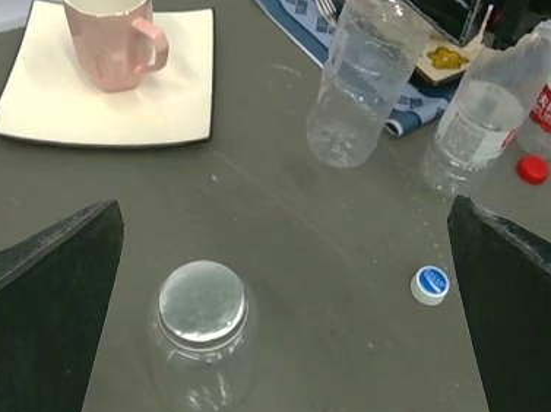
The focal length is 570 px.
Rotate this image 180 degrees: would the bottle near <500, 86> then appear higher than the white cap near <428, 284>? no
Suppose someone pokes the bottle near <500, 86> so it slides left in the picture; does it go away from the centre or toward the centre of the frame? toward the centre
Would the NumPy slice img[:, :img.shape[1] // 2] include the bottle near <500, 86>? no
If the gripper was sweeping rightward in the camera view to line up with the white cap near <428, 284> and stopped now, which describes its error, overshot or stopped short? stopped short
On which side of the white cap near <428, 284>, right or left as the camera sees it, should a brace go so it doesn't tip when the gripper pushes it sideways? right
